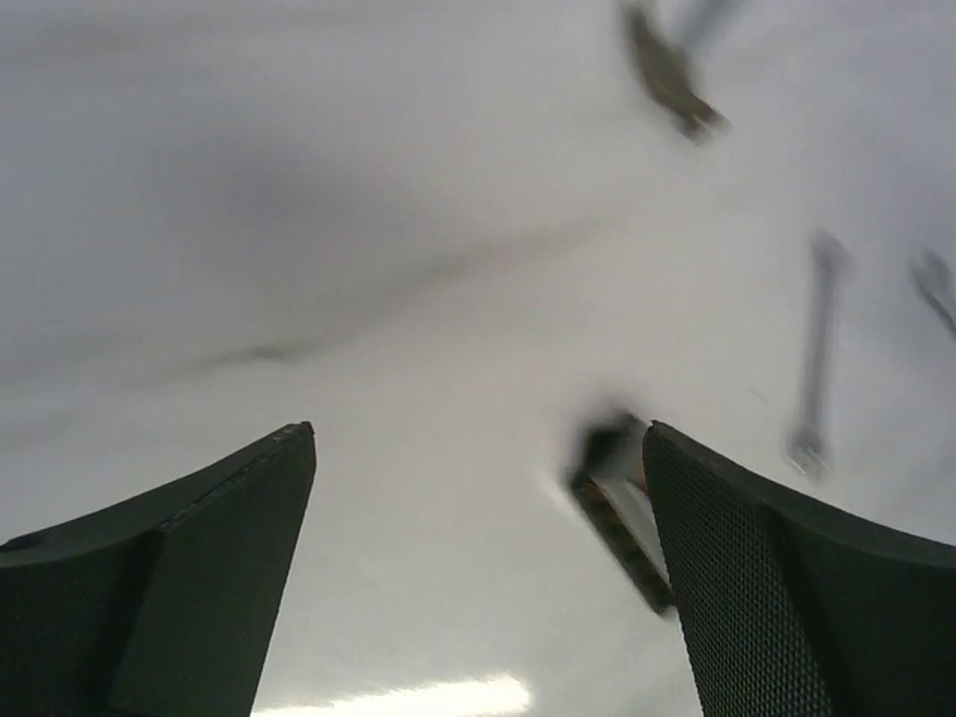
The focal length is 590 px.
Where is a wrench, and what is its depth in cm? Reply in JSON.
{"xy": [808, 456], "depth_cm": 36.0}
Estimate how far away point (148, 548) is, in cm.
7.6
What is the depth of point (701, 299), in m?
0.330
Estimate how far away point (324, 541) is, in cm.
23.2
